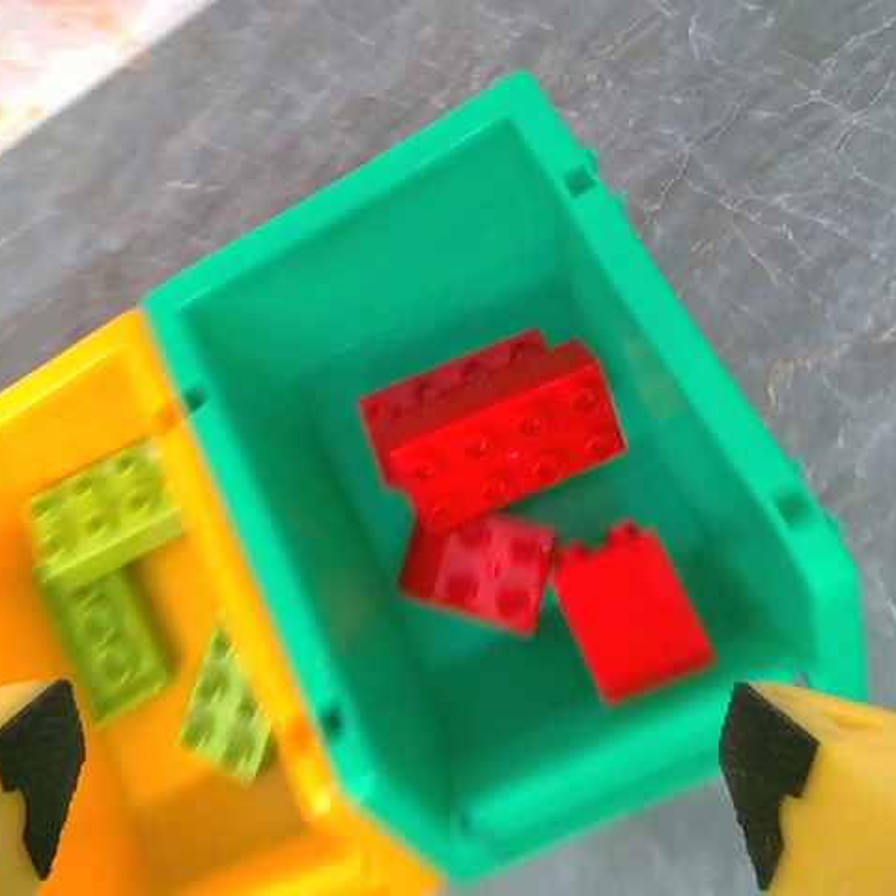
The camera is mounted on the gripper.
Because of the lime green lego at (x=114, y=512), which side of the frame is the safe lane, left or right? right
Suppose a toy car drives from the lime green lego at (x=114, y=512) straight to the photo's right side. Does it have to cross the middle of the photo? yes
